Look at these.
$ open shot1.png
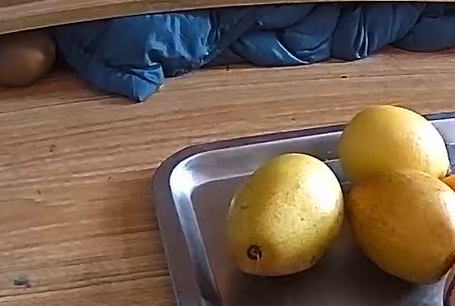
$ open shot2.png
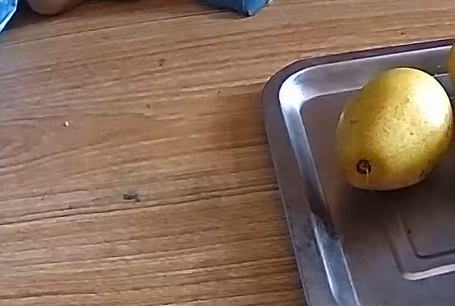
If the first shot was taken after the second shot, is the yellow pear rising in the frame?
No.
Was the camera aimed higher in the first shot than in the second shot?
Yes.
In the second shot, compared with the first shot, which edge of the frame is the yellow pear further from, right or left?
Left.
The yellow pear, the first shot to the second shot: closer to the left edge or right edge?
Right edge.
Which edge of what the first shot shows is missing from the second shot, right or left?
Right.
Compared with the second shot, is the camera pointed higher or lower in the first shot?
Higher.
